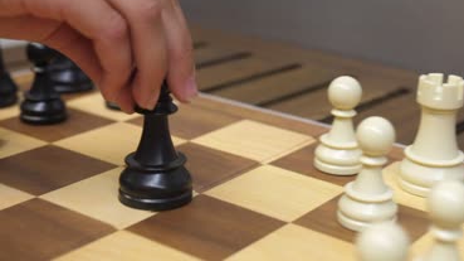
Find the distance between the chess piece base located at (x=155, y=185) and the camera. [metres] Tell me briefly.
=> Its depth is about 0.542 meters.
What distance separates the surface at (x=86, y=191) from the camera? [metres] Tell me briefly.
=> 0.564 meters.
Could you check if the black chess piece located at (x=156, y=164) is closer to the camera than 0.4 meters? Write 1 for yes and 0 for no.
=> 0
